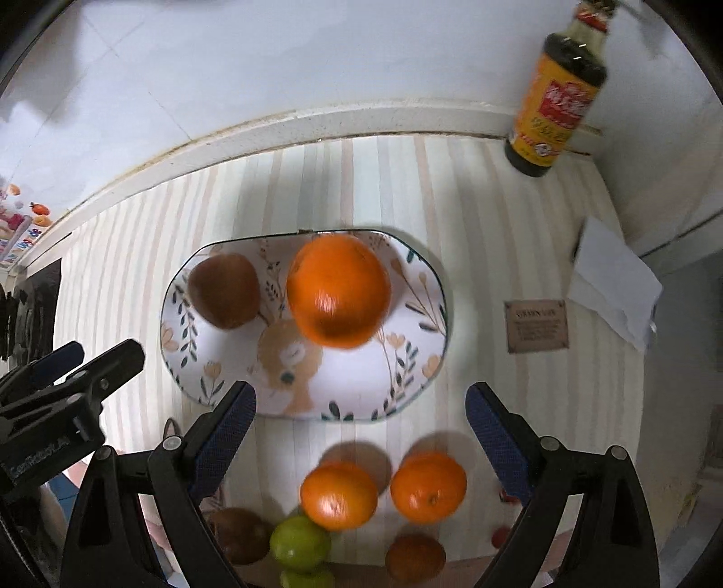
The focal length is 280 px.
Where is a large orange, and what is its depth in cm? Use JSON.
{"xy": [339, 290], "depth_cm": 17.3}
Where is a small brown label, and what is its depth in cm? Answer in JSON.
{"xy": [537, 326], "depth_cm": 22.8}
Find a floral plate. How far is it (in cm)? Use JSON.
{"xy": [407, 385], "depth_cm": 21.3}
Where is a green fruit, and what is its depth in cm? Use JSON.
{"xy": [301, 543], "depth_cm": 17.3}
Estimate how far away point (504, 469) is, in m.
0.071
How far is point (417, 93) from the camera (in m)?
0.232
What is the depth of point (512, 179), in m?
0.257
